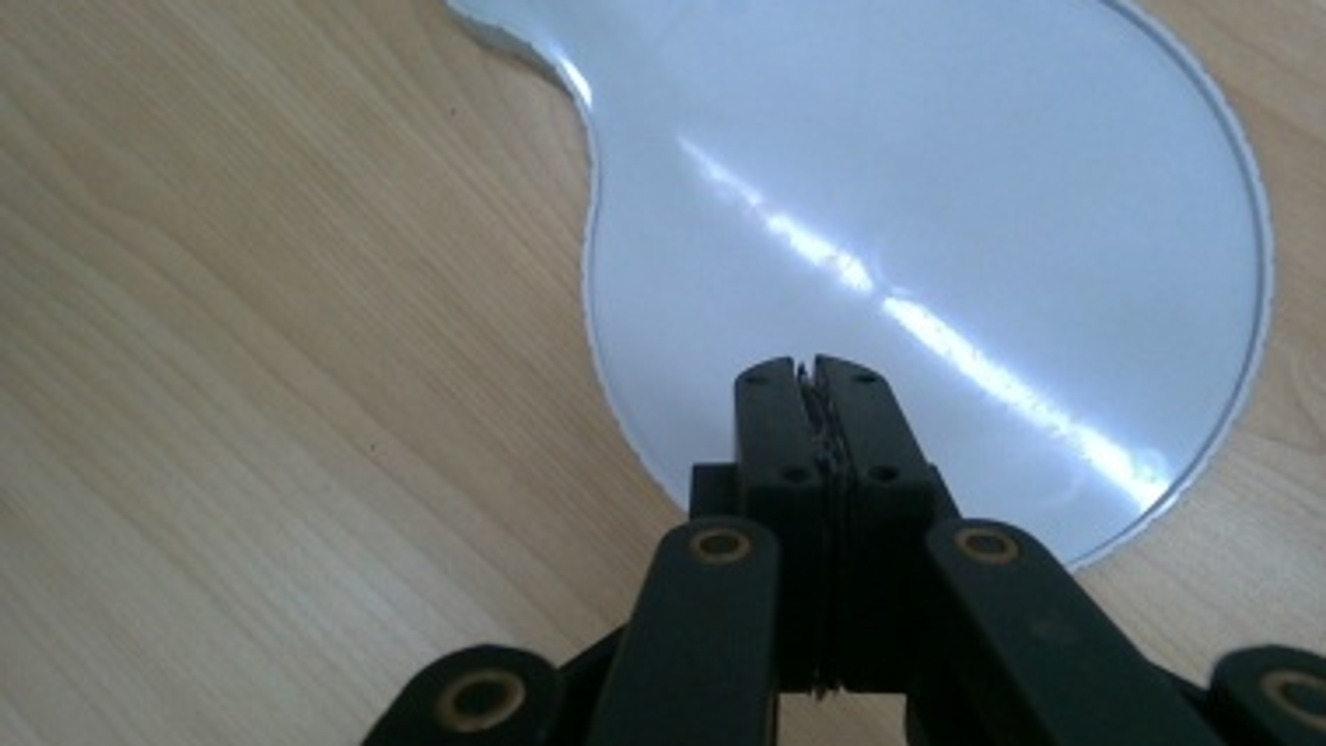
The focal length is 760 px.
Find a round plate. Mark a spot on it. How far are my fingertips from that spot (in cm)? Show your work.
Where the fingertips would meet: pixel (800, 421), depth ≈ 11.2 cm
Round plate: pixel (928, 187), depth ≈ 19.4 cm
Ahead = object depth - fingertip depth = 19.4 - 11.2 = 8.2 cm
Right of the fingertips ≈ 3.9 cm
Down from the fingertips ≈ -5.5 cm
Total distance = √(ahead² + right² + down²) = √(8.2² + 3.9² + (-5.5)²) = 10.6 cm
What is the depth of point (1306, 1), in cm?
19.4
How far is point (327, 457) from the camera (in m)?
0.222
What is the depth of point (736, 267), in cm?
19.7
